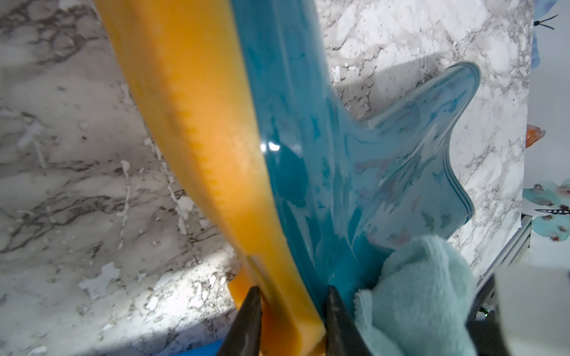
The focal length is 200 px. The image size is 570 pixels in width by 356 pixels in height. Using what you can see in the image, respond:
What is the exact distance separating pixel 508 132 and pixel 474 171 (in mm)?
143

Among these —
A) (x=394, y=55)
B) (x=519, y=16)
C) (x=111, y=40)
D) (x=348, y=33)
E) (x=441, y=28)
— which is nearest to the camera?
(x=111, y=40)

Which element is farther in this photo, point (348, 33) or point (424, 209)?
point (424, 209)

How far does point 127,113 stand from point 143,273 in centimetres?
7.7

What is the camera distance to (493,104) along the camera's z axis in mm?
305

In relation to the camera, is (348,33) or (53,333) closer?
(53,333)

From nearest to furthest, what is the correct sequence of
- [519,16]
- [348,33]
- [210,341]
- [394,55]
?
[210,341] → [348,33] → [394,55] → [519,16]

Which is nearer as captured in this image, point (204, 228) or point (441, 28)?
point (204, 228)

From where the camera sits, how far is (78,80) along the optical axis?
86 millimetres

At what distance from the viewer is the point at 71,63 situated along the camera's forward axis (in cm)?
8.5

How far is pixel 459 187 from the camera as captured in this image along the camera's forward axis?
263 mm

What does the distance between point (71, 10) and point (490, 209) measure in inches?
20.70

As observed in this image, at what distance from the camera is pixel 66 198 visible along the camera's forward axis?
0.088 m

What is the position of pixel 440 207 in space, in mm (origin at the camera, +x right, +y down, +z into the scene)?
(189, 30, 247)

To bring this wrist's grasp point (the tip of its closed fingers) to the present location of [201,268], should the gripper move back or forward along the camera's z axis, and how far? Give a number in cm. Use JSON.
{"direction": "forward", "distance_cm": 2.3}

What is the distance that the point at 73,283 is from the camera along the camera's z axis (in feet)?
0.300

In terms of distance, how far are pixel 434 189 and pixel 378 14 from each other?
18.5 centimetres

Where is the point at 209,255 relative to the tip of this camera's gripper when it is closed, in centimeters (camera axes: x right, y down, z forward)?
(-4.7, -0.9, 2.5)

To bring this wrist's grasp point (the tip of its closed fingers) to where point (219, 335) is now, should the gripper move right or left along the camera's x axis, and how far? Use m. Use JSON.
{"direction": "left", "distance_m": 0.044}

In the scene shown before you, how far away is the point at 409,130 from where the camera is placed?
7.12 inches

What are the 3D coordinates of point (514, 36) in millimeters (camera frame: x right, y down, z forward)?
(361, -216, 317)

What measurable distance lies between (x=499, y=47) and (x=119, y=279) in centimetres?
50.0

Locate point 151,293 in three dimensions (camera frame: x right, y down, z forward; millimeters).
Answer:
(-73, 56, 107)

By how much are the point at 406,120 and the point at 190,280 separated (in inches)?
7.95

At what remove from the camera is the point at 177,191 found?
108mm

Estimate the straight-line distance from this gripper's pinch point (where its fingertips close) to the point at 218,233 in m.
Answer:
0.054

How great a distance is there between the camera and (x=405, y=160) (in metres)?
0.186
